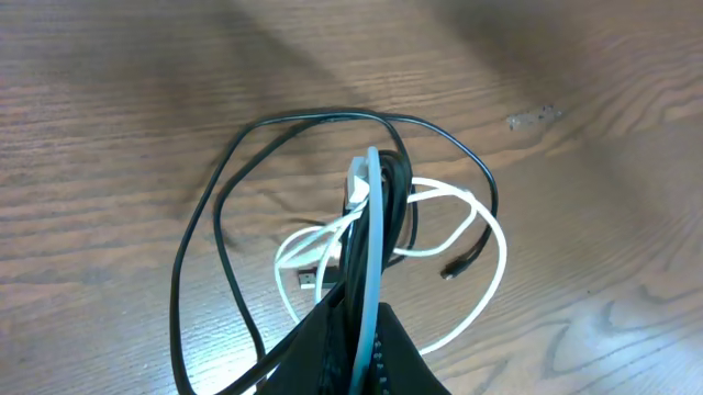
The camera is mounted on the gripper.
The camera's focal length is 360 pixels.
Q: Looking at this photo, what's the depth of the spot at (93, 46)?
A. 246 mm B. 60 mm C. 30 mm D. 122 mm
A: A. 246 mm
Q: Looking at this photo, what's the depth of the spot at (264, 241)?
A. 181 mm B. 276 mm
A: B. 276 mm
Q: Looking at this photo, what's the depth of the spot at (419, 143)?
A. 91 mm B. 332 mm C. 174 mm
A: B. 332 mm
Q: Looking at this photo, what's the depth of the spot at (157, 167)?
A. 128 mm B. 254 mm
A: B. 254 mm
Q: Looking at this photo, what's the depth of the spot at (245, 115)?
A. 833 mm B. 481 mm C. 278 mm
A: C. 278 mm
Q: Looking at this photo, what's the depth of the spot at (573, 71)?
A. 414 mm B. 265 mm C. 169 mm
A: A. 414 mm
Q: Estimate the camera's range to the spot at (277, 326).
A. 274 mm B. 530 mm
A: A. 274 mm
